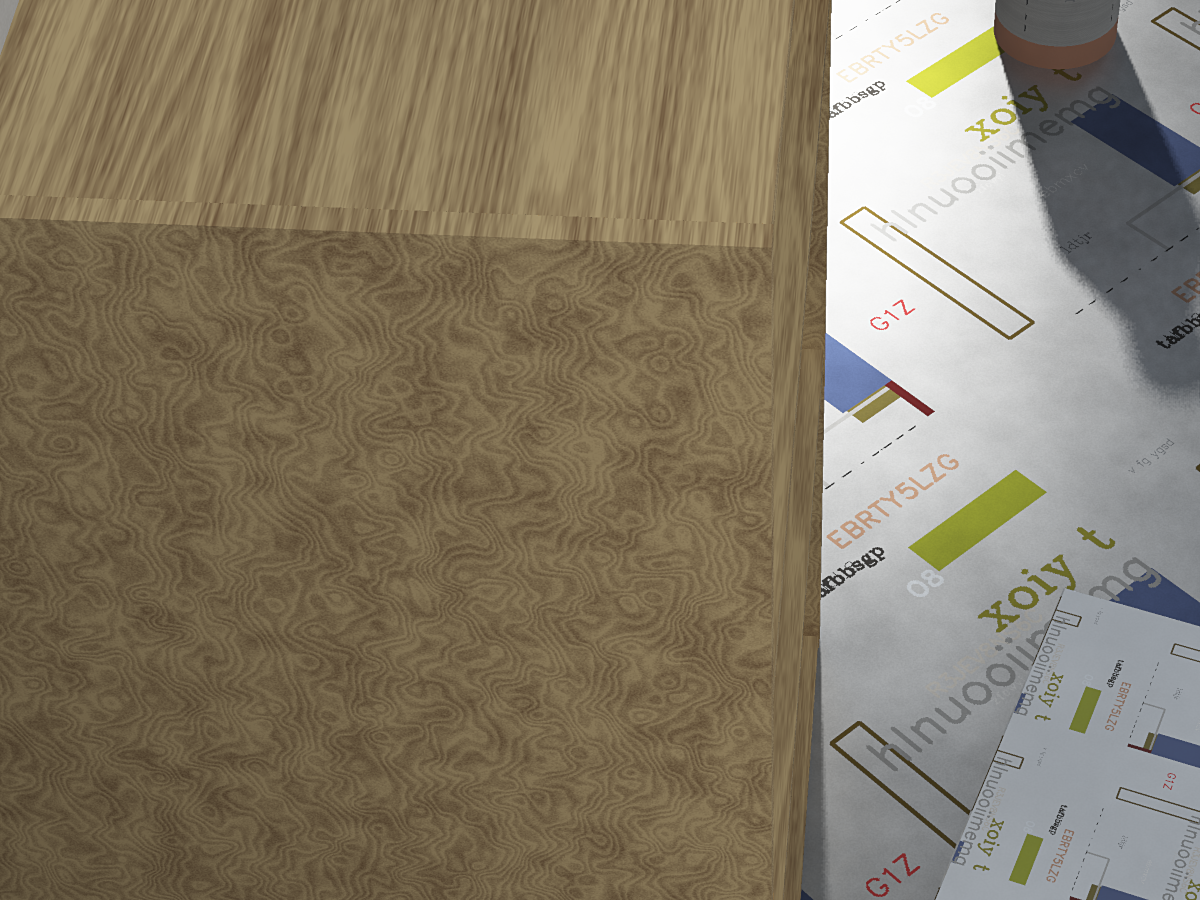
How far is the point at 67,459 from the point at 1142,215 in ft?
2.664

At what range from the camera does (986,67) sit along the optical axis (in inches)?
58.71

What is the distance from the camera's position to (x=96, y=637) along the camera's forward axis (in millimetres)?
760

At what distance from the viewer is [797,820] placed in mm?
1156

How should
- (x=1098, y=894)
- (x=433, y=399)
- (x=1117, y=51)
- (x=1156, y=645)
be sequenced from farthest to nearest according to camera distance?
1. (x=1117, y=51)
2. (x=1156, y=645)
3. (x=1098, y=894)
4. (x=433, y=399)

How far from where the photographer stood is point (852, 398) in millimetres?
1329

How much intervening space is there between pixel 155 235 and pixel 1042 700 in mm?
567

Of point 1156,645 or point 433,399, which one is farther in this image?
point 1156,645

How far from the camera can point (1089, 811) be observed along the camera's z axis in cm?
108.7

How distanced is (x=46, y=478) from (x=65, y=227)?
0.287ft

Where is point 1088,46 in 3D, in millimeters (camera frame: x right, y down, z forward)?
(252, -208, 1480)

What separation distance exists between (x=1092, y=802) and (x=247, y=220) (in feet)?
1.801

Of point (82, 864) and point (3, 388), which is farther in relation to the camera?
point (82, 864)

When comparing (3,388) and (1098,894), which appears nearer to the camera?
(3,388)

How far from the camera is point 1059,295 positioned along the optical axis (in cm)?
137.1

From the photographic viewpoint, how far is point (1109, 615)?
45.39 inches

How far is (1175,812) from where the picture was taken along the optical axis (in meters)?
1.085

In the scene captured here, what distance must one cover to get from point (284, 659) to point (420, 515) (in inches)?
2.86

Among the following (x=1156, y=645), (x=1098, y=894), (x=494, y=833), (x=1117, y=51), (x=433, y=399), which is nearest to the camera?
(x=433, y=399)

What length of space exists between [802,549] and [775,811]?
0.382 feet

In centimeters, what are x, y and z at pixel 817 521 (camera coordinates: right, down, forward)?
(8.9, 2.9, 116.9)

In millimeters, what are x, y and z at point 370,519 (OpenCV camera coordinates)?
(-57, 17, 714)

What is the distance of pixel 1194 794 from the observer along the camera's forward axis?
1.090 meters
